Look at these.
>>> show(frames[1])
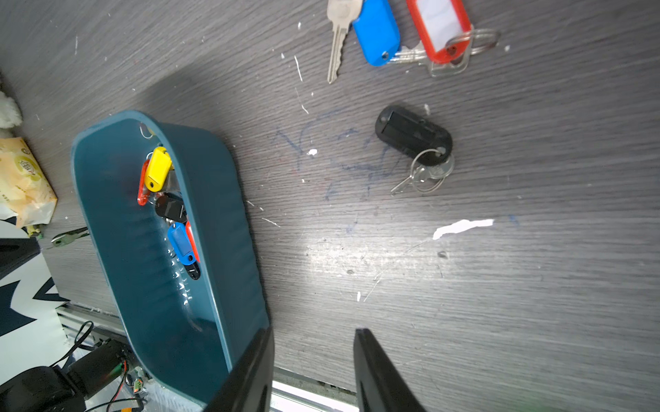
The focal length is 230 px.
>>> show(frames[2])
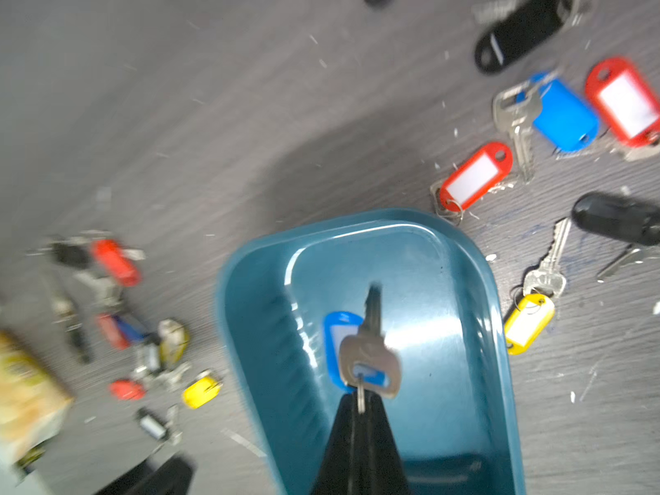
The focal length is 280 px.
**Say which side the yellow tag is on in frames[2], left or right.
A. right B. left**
A

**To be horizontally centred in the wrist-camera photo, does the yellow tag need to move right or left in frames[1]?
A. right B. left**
A

